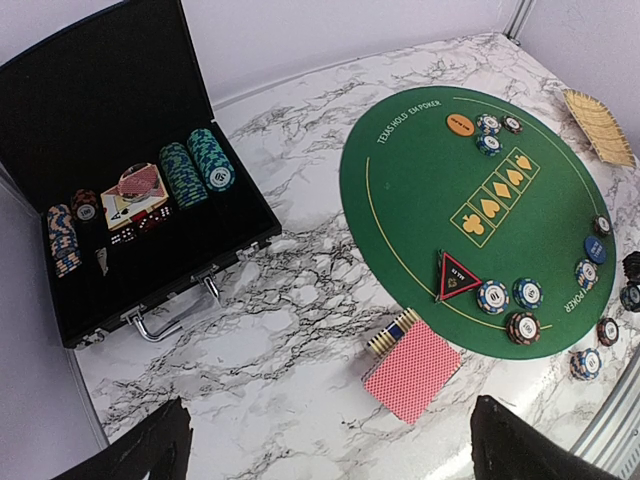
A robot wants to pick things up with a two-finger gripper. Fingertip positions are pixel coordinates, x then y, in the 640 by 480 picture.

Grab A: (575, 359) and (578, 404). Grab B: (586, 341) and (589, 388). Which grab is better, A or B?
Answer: B

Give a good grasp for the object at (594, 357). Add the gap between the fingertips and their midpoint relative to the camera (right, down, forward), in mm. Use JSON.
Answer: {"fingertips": [[580, 343], [586, 387]], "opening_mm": 60, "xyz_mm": [340, 157, 337]}

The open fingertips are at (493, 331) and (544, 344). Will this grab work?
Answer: Yes

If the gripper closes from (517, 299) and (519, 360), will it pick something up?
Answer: Yes

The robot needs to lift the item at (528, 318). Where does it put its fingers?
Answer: [[512, 305], [529, 353]]

